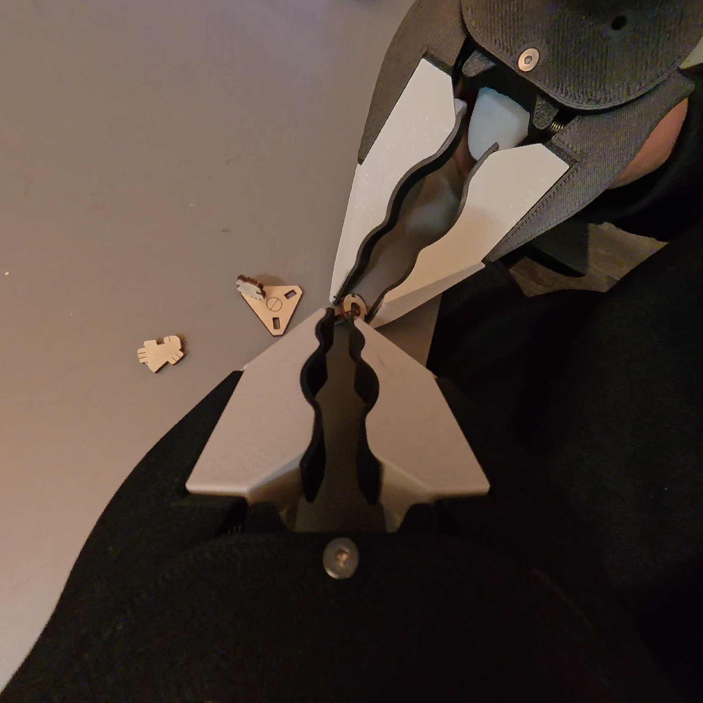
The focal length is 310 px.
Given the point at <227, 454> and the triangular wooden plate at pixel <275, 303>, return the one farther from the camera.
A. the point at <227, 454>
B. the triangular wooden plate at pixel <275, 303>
B. the triangular wooden plate at pixel <275, 303>

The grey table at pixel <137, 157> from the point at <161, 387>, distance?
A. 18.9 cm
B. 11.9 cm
B. 11.9 cm

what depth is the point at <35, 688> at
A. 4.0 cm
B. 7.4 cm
A. 4.0 cm

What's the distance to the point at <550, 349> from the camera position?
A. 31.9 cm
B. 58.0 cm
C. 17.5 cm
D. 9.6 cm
C. 17.5 cm

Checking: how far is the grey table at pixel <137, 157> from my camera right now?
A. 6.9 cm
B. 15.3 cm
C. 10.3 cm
B. 15.3 cm

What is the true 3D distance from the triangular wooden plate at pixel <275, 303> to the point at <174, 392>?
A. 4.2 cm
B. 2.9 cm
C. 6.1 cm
C. 6.1 cm

